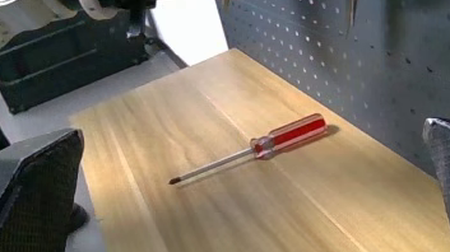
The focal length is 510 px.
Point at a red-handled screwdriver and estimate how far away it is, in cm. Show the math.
Location: (309, 129)
Endpoints: (174, 184), (324, 122)
Size in the image = √((324 - 174)² + (184 - 122)²) = 162 px
Actual size ≈ 17.7 cm
Distance = focal length × actual size / size in the image = 510 × 17.7 / 162 = 55.7 cm
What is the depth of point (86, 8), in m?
0.394
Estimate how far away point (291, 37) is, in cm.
64.2
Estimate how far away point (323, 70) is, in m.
0.591
